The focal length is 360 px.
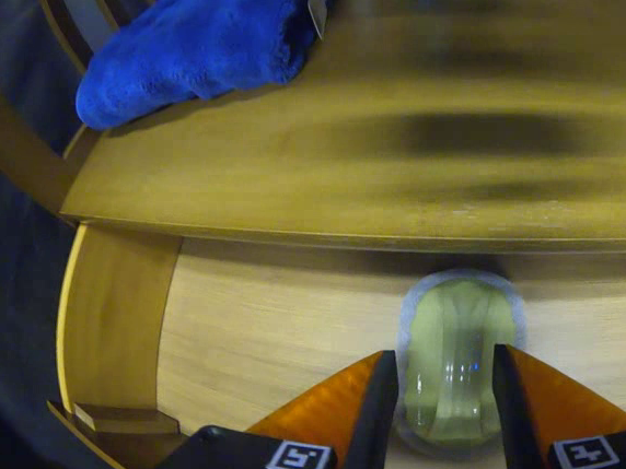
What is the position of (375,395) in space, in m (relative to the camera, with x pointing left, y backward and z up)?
(-0.016, -0.108, -0.062)

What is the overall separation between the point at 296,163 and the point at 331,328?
5.14 inches

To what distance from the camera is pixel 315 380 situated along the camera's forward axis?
21.8cm

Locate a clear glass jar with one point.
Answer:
(455,365)

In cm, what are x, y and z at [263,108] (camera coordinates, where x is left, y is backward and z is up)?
(3.0, -17.8, 7.3)

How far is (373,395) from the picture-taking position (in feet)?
0.356

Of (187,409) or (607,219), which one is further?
(187,409)

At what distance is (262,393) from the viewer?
0.229 metres

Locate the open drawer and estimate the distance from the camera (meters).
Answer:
(259, 344), 0.244 meters

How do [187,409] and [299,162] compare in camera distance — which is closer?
[299,162]

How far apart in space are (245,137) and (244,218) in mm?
51

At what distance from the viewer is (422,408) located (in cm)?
15.9

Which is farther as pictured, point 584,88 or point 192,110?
point 192,110

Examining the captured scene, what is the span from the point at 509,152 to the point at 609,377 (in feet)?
0.569

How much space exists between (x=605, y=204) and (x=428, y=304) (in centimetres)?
11.4

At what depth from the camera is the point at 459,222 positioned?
0.113m

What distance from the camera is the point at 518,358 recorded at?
0.115 metres

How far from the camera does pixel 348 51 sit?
0.589 feet

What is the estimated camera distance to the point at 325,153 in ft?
0.484
